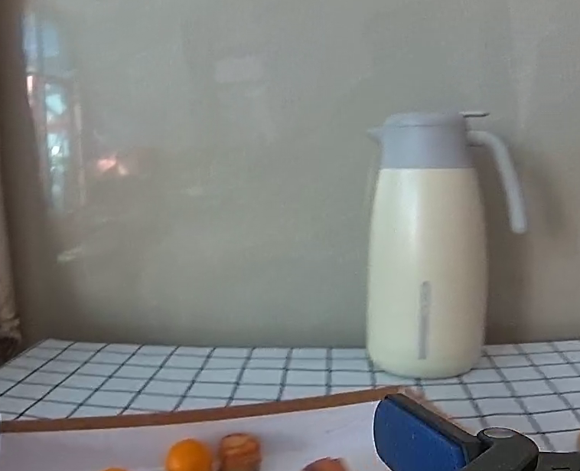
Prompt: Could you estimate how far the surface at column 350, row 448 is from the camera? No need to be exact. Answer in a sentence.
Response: The z-distance from the camera to the surface at column 350, row 448 is 44cm.

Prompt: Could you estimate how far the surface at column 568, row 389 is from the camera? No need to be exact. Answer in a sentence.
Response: The z-distance from the camera to the surface at column 568, row 389 is 54cm.

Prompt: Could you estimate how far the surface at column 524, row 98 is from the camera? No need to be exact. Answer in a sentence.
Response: The z-distance from the camera to the surface at column 524, row 98 is 69cm.

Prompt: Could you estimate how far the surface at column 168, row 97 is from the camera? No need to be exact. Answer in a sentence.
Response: The z-distance from the camera to the surface at column 168, row 97 is 73cm.

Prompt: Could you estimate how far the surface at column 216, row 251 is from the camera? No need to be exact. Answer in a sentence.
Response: The z-distance from the camera to the surface at column 216, row 251 is 75cm.

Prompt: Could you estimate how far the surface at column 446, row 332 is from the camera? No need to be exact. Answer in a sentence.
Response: The z-distance from the camera to the surface at column 446, row 332 is 58cm.

